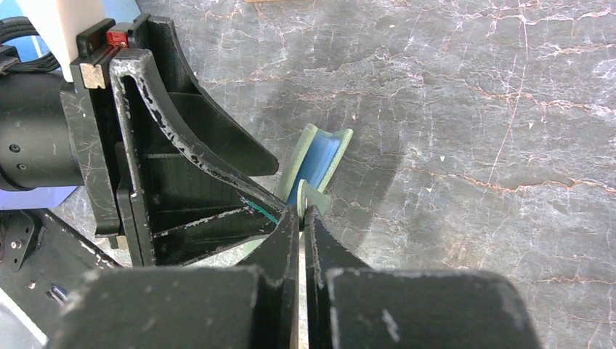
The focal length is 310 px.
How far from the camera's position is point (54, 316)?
1.146ft

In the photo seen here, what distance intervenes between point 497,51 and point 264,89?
18.0cm

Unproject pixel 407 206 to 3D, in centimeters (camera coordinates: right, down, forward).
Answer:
(7.3, 2.3, 22.7)

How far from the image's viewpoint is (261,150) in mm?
222

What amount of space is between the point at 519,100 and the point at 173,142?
8.44 inches

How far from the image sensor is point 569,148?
0.640 feet

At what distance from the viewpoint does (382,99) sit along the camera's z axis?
24.0cm

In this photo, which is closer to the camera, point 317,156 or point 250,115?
point 317,156

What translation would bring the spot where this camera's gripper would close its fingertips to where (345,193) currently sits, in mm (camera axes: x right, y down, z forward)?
(32, -3, 95)

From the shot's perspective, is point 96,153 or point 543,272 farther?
point 543,272

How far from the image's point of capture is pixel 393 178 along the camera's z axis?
232mm

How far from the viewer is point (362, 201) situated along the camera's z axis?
23.9 centimetres

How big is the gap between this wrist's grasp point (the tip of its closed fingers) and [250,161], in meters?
0.086

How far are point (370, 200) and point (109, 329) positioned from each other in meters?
0.218

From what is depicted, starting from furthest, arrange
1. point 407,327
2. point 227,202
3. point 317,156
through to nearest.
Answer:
point 317,156
point 227,202
point 407,327

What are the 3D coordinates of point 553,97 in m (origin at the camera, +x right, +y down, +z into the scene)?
(0.159, -0.050, 0.200)

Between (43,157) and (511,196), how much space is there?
0.258 metres

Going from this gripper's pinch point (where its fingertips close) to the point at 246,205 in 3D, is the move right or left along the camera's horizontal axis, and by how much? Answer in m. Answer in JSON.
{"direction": "left", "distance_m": 0.030}

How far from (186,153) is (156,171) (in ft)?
0.078

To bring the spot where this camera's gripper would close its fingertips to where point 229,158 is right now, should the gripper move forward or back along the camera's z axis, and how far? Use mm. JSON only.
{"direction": "forward", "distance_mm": 66}

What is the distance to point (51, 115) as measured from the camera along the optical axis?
132mm

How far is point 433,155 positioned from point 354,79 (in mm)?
86

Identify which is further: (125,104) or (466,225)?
(466,225)

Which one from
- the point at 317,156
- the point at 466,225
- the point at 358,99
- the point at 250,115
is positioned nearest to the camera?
the point at 317,156

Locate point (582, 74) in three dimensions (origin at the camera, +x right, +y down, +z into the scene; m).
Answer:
(0.173, -0.063, 0.196)

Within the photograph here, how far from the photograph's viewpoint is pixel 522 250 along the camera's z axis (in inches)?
7.85

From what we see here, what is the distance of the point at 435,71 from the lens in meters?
0.228
